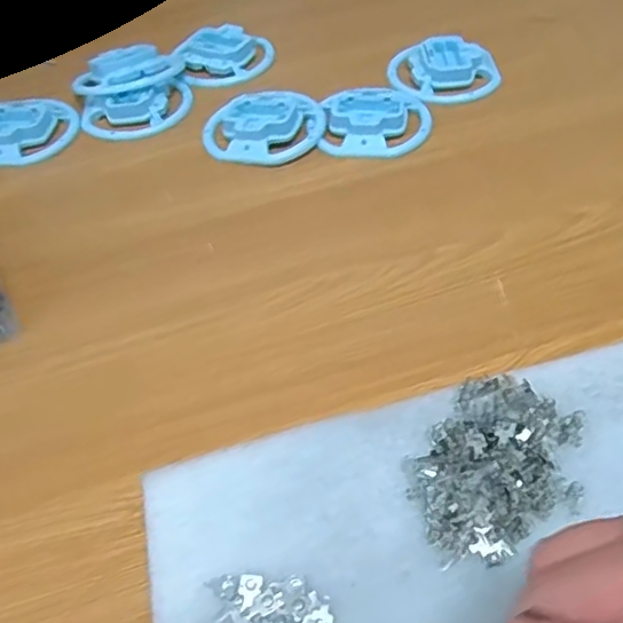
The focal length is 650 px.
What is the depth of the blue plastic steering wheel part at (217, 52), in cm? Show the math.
Edge pixels: (183, 76), (273, 46)
Real span ≈ 9.3 cm
Span in the image = √((273 - 183)² + (76 - 46)²) = 95 px
Distance = focal length × real span / span in the image = 650 × 9.3 / 95 = 63.6 cm
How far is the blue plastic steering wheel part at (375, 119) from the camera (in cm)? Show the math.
Edge pixels: (326, 121), (432, 123)
Real span ≈ 8.9 cm
Span in the image = √((432 - 326)² + (123 - 121)²) = 106 px
Distance = focal length × real span / span in the image = 650 × 8.9 / 106 = 54.6 cm
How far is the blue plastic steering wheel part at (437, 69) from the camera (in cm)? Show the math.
Edge pixels: (386, 73), (501, 73)
Real span ≈ 10.4 cm
Span in the image = 501 - 386 = 115 px
Distance = focal length × real span / span in the image = 650 × 10.4 / 115 = 58.8 cm
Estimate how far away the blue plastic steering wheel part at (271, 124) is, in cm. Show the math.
Edge pixels: (202, 129), (325, 129)
Real span ≈ 10.3 cm
Span in the image = 325 - 202 = 123 px
Distance = focal length × real span / span in the image = 650 × 10.3 / 123 = 54.4 cm
